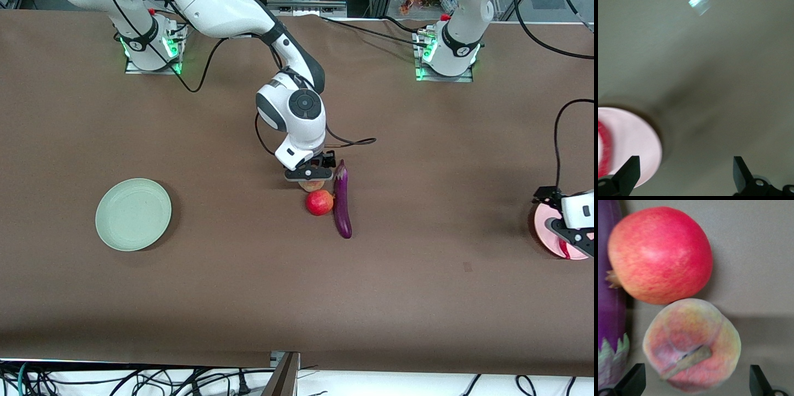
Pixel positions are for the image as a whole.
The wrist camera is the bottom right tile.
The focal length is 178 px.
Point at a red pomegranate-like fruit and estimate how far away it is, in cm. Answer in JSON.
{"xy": [661, 254], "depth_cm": 11.6}
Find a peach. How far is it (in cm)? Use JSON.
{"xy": [691, 344], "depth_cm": 11.9}
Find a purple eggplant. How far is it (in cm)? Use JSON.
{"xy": [600, 285], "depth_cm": 15.2}
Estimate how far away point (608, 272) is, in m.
0.15
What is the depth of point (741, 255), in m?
0.18
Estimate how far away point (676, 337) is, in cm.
12.0
